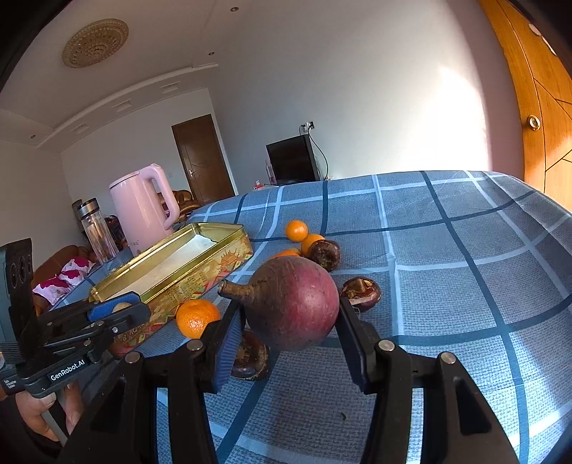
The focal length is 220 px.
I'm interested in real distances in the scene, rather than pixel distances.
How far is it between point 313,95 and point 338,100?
0.29 meters

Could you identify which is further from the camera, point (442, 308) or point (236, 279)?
point (236, 279)

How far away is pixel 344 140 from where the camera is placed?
153.1 cm

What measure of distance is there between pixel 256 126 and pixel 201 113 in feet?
6.89

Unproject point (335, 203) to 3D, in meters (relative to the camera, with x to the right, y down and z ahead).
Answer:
(0.088, -0.080, 0.407)

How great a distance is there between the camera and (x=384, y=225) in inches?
12.75

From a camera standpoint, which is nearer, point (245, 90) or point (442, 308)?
point (442, 308)

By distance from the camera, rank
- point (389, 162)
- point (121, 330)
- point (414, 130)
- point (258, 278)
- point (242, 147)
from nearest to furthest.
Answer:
point (258, 278) → point (121, 330) → point (414, 130) → point (389, 162) → point (242, 147)

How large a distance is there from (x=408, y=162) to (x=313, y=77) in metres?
1.06

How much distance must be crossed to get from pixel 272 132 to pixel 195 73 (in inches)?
91.85

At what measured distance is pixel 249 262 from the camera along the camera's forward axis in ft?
1.13

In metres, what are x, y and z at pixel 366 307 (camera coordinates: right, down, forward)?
(0.071, 0.057, 0.186)

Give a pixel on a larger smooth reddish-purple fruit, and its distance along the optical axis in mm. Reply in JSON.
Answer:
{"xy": [293, 303], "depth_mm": 89}

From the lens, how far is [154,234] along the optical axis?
477 millimetres

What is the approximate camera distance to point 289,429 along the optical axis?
109mm

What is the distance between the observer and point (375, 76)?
99.3 centimetres

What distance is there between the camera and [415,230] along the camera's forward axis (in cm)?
28.7

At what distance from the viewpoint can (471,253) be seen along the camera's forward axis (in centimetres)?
20.2
